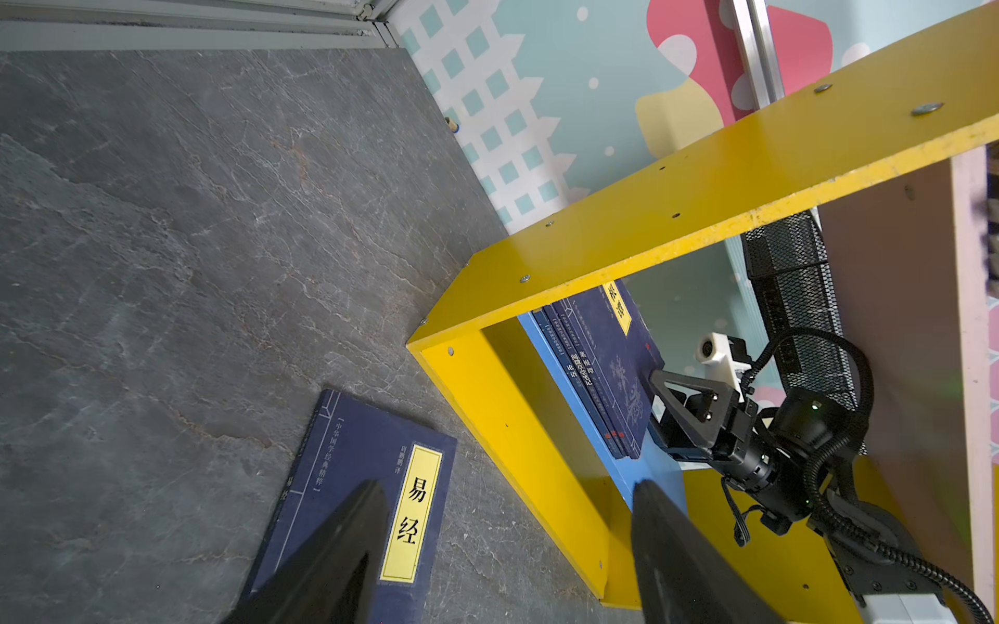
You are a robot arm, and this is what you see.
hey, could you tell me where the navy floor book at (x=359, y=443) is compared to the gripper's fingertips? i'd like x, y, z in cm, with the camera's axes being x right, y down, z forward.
(-11.7, 5.5, 18.5)
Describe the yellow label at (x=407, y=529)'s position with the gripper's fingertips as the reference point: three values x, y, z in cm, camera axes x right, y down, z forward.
(-8.1, 12.6, 19.5)
